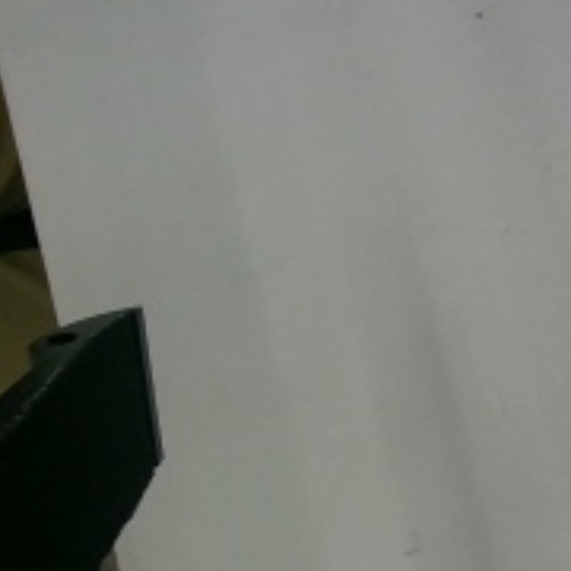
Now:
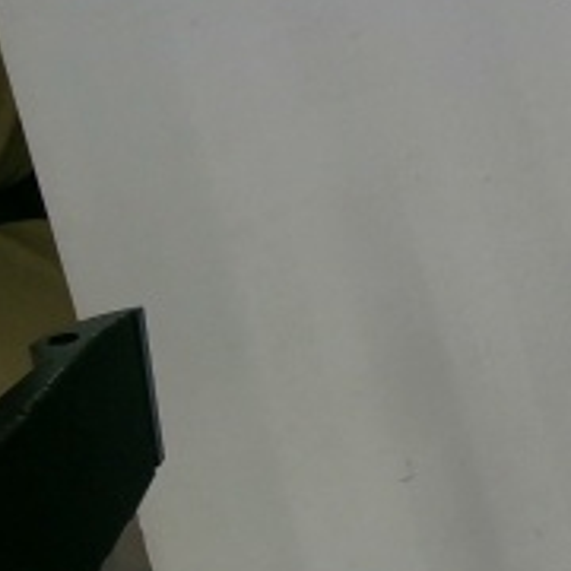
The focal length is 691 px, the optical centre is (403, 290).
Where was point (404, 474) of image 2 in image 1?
[412, 544]
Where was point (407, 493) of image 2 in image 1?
[415, 565]
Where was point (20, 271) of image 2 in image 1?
[22, 303]
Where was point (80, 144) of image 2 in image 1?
[82, 185]
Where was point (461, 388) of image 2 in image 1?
[475, 453]
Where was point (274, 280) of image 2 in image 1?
[279, 333]
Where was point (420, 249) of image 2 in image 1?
[434, 302]
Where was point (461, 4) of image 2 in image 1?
[483, 45]
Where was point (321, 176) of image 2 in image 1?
[332, 223]
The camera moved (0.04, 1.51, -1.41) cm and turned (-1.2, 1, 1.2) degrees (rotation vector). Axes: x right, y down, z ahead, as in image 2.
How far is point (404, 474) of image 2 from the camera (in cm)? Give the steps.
In image 1: (412, 544)
Lens distortion: small
Without the rotation = (412, 544) rotated by (1.2, -1, -1.2) degrees = (405, 528)
Disparity in y = 528 - 474 = 54 px
Pixels from centre = 528 - 290 = 238 px
Depth = (focal length × move down - pixels from centre × move ahead) / disparity = (691 × 1.51 - 238 × (-1.41)) / 54 = (1043.41 - (-335.58)) / 54 = 1378.99 / 54 = 25.5 cm
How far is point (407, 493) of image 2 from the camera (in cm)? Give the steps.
In image 1: (415, 565)
Lens distortion: small
Without the rotation = (415, 565) rotated by (1.2, -1, -1.2) degrees = (408, 548)
Disparity in y = 548 - 493 = 55 px
Pixels from centre = 548 - 290 = 258 px
Depth = (focal length × move down - pixels from centre × move ahead) / disparity = (691 × 1.51 - 258 × (-1.41)) / 55 = (1043.41 - (-363.78)) / 55 = 1407.19 / 55 = 25.6 cm
